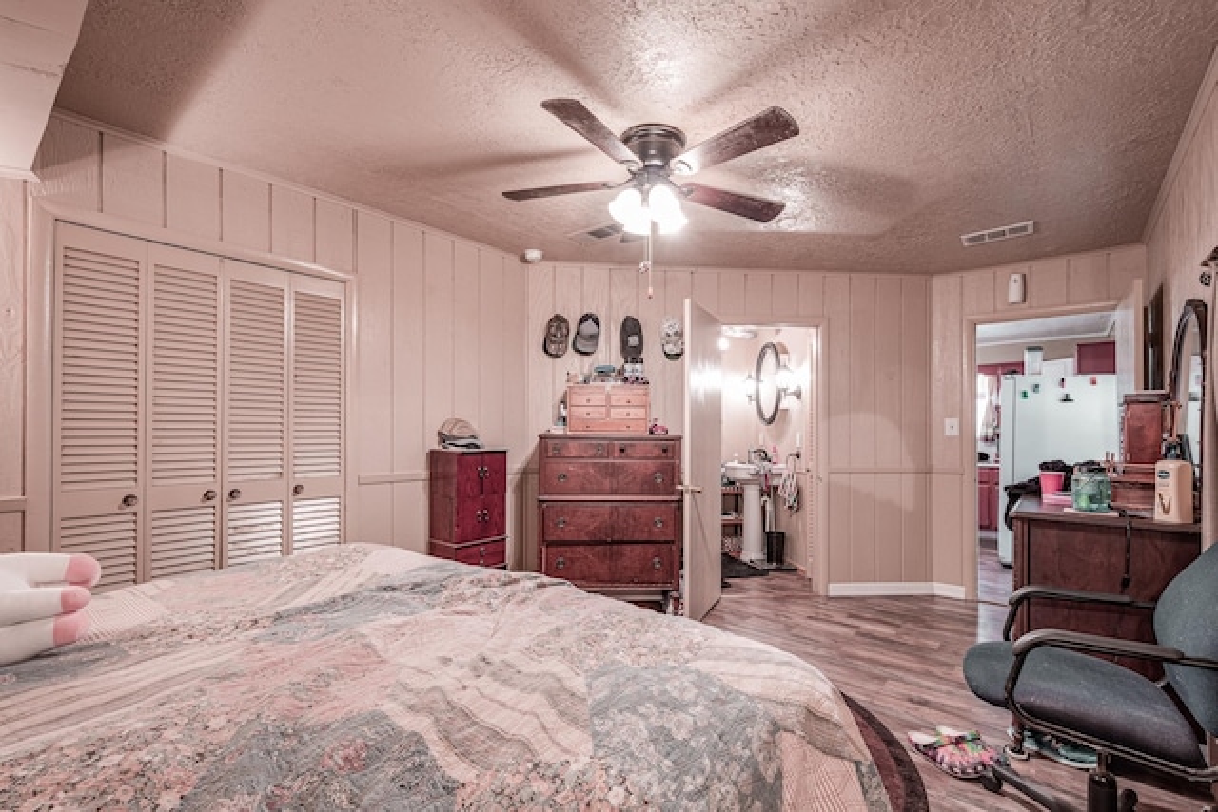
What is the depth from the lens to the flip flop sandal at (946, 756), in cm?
219.9
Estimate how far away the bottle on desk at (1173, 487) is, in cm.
218.4
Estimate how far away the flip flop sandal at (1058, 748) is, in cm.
224.8
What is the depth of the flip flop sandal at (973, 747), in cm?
226.2
